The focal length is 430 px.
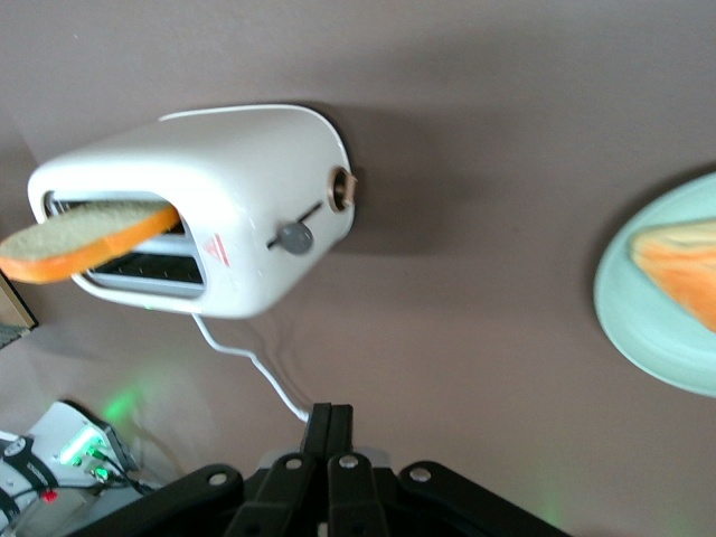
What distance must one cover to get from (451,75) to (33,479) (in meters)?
1.192

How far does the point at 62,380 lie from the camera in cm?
89.8

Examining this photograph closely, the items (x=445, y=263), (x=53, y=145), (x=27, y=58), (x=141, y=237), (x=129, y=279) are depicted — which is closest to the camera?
(x=141, y=237)

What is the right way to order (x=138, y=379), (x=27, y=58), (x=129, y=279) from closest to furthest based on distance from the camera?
1. (x=129, y=279)
2. (x=27, y=58)
3. (x=138, y=379)

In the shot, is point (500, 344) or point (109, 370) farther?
point (109, 370)

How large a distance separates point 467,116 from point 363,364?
1.024 ft

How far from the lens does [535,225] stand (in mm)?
362

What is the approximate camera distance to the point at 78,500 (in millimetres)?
981

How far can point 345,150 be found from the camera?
39.3 centimetres

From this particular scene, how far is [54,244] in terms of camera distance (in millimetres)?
272

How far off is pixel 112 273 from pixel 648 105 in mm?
430

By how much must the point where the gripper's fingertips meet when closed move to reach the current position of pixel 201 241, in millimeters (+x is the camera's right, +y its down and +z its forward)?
(-97, -72, 131)

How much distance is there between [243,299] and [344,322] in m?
0.212

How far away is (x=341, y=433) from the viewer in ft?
0.420

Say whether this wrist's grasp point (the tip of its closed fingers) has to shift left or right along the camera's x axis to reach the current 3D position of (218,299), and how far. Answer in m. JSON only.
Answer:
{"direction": "left", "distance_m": 0.095}

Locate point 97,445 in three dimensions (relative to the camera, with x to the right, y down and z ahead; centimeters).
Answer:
(-58.6, 39.0, 94.3)

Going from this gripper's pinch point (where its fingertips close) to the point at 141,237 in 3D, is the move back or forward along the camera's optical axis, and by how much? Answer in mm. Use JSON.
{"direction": "forward", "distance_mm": 133}

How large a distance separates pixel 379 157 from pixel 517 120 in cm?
11.9

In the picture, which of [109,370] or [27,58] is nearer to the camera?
[27,58]

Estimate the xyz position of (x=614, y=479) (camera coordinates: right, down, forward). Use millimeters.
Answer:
(276, 231, 469)

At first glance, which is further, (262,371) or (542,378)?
(262,371)

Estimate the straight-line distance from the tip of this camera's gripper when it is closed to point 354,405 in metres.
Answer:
0.436

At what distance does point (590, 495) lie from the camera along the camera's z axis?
494 mm

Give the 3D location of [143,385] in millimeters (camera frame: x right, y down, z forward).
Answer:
(-393, 208, 767)

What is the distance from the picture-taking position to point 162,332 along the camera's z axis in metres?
0.657

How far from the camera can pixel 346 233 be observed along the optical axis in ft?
1.394

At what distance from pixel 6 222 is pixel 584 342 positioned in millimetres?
823
